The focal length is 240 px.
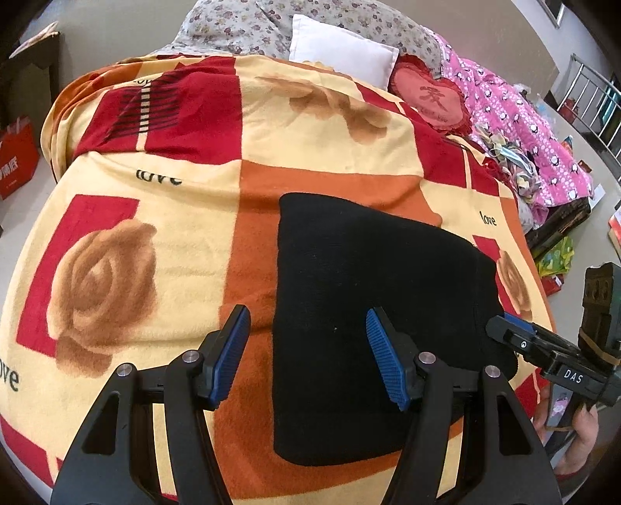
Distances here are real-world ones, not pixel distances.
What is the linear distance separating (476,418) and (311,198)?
0.529ft

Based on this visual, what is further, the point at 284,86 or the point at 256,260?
the point at 284,86

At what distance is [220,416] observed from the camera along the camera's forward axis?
11.2 cm

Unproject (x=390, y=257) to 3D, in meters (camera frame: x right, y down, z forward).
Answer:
(0.053, 0.002, 0.148)

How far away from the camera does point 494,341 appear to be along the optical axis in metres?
0.141

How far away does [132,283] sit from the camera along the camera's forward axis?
0.135 metres

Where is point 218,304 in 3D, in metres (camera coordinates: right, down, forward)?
(-0.059, 0.033, 0.148)

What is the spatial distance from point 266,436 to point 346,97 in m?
0.364

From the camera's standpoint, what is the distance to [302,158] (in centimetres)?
25.8

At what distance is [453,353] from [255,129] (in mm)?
293

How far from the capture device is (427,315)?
0.139 metres

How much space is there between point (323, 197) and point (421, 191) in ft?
0.694

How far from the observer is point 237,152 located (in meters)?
0.231

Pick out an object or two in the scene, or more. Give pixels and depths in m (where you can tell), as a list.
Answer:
- black pants (368, 303)
- red heart cushion (431, 97): 0.688 m
- patterned blanket (155, 217): 0.168 m
- white pillow (345, 54): 0.567 m

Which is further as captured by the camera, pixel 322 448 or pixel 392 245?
pixel 392 245

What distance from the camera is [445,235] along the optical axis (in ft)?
0.557

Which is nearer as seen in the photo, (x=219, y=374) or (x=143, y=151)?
(x=219, y=374)

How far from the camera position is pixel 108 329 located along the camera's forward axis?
0.365ft
